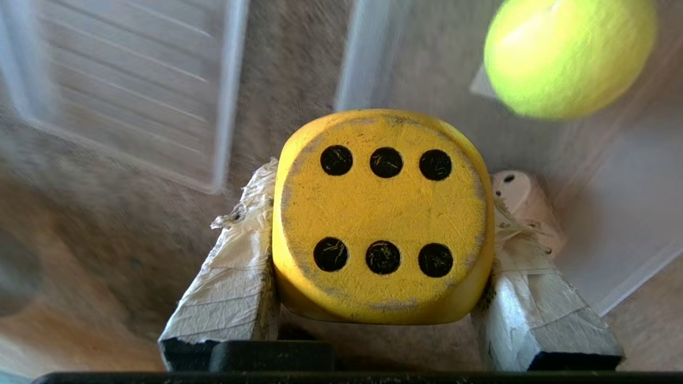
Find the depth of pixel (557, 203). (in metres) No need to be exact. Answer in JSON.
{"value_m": 0.26}

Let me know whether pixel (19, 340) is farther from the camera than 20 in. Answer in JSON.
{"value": true}

